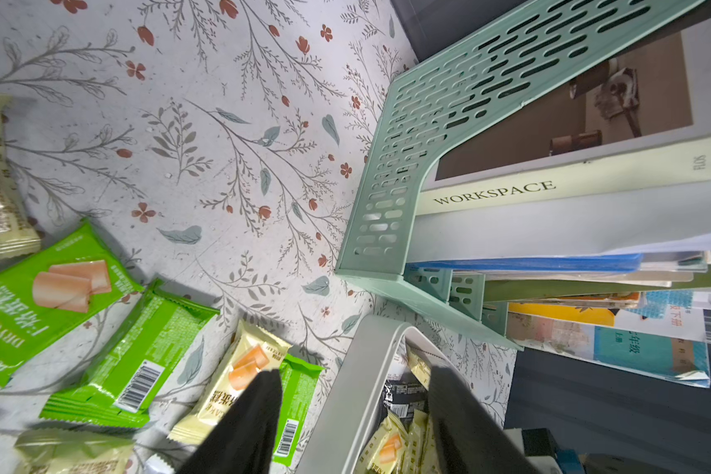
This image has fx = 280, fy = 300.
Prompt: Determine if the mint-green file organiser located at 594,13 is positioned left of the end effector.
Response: no

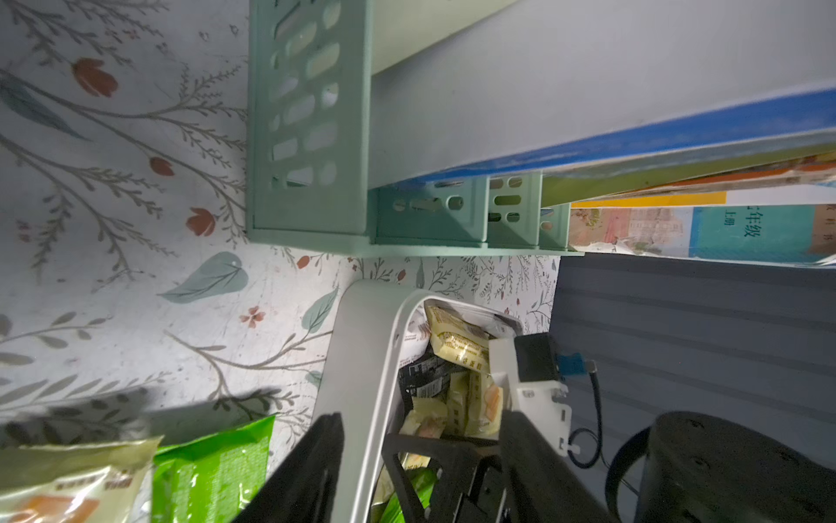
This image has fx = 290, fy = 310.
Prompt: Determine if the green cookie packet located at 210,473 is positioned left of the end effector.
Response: yes

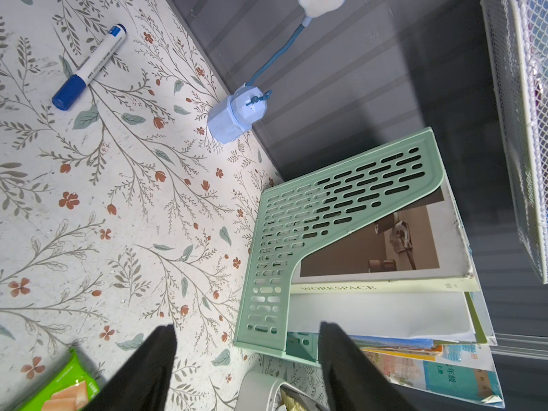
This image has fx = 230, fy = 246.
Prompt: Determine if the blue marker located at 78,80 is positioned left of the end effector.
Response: yes

